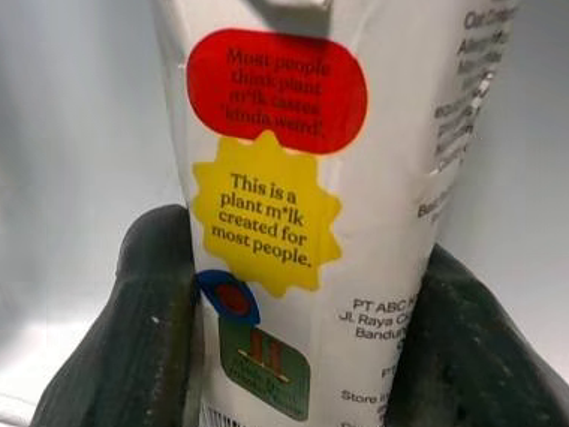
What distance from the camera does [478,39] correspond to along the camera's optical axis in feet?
0.189

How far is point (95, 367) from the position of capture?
6.0 cm

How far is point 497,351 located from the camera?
2.53 inches

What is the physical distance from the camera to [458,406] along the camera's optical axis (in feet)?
0.204

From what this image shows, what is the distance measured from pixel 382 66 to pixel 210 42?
0.018 meters

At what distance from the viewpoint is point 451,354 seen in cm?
6.5

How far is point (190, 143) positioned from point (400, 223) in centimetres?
2.4

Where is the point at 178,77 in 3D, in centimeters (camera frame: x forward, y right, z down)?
(6.3, -1.1, -1.5)

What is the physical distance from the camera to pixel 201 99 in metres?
0.062

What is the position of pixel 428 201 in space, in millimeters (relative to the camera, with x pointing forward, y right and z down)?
(62, 14, -1)

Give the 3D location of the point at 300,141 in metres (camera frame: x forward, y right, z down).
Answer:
(0.060, 0.001, -0.007)

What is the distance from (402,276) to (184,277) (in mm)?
25

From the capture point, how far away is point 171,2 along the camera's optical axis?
6.1 cm

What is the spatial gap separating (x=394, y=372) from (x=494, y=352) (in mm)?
14

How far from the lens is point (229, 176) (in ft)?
0.211

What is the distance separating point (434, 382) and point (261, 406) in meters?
0.025

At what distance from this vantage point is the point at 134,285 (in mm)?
68
